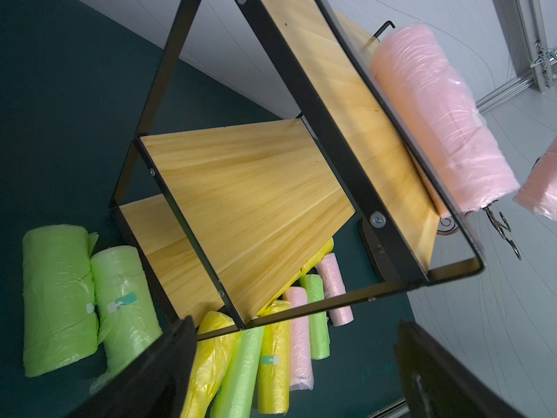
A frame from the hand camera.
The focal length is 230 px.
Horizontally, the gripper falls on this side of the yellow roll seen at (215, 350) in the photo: right
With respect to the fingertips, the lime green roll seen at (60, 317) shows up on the left side of the frame.
